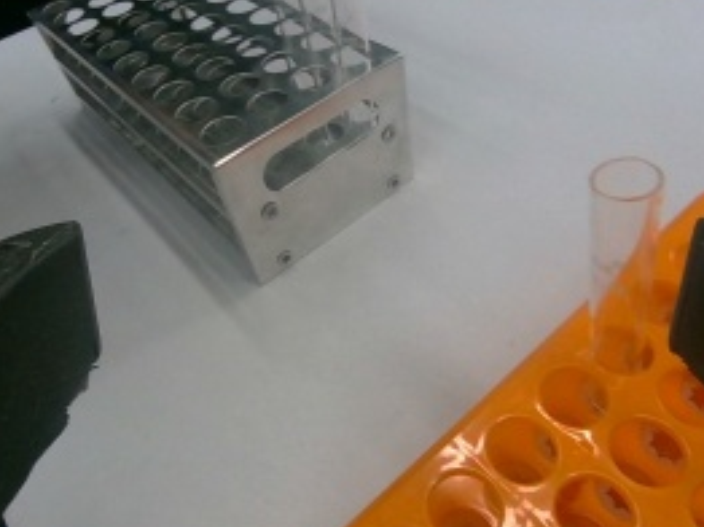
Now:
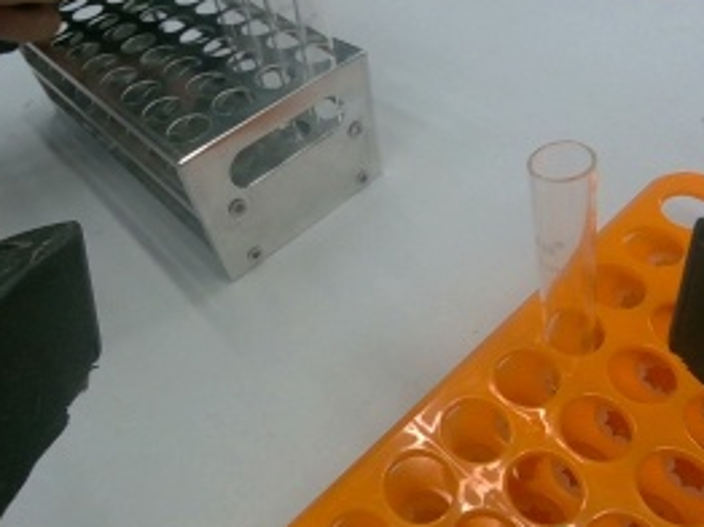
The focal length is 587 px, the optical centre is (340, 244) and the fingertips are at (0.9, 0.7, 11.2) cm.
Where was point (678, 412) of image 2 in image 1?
out of view
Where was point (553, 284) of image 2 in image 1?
[603, 300]
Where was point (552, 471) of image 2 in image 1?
[595, 493]
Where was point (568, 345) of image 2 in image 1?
[614, 364]
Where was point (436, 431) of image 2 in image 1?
[482, 450]
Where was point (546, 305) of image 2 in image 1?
[595, 321]
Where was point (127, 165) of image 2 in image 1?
[155, 164]
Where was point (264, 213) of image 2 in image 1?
[296, 217]
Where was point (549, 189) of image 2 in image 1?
[611, 208]
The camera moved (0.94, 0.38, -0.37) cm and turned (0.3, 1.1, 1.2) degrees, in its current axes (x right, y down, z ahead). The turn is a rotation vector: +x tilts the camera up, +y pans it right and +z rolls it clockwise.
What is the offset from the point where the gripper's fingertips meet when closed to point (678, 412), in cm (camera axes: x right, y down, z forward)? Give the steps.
Same point in image 1: out of view, so can't triangulate
Depth by eye ≈ 15.5 cm
Right of the camera = (x - centre x) * depth / focal length = (678 - 340) * 15.5 / 587 = 8.9 cm
Down from the camera = (y - centre y) * depth / focal length = (412 - 244) * 15.5 / 587 = 4.4 cm
From the fingertips = (right, down, depth) - fingertips = (8.9, 4.4, 15.5) - (0.9, 0.7, 11.2) = (8.0, 3.7, 4.3) cm
Between the fingers? no
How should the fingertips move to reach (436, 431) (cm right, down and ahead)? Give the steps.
Same point in image 1: (482, 450)
Lens distortion: small
Corrected for the turn = (482, 450) rotated by (-0.3, -1.1, -1.2) degrees = (475, 450)
Parallax in x = 475 - 436 = 39 px
Pixels from centre = 475 - 340 = 135 px
Depth = (focal length * move right - pixels from centre * move ahead) / parallax = (587 * 0.94 - 135 * (-0.37)) / 39 = (551.78 - (-49.95)) / 39 = 601.73 / 39 = 15.4 cm
Right of the camera = (x - centre x) * depth / focal length = (436 - 340) * 15.4 / 587 = 2.5 cm
Down from the camera = (y - centre y) * depth / focal length = (431 - 244) * 15.4 / 587 = 4.9 cm
From the fingertips = (right, down, depth) - fingertips = (2.5, 4.9, 15.4) - (0.9, 0.7, 11.2) = (1.6, 4.2, 4.2) cm
Between the fingers? no
